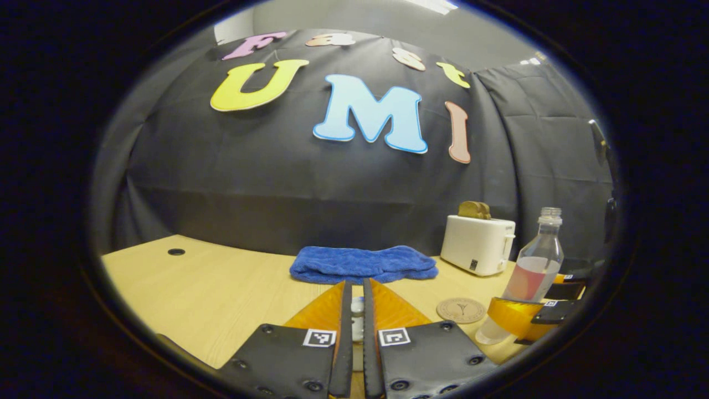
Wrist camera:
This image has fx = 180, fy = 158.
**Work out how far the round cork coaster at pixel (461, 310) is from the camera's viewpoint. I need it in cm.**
approx. 21.5 cm

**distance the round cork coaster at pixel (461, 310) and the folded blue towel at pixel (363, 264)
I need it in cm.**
approx. 25.2 cm

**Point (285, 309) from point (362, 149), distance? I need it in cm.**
approx. 50.1 cm

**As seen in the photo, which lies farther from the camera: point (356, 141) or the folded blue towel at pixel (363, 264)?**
point (356, 141)

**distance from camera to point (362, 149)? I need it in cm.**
approx. 51.5 cm

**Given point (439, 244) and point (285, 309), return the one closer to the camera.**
point (285, 309)

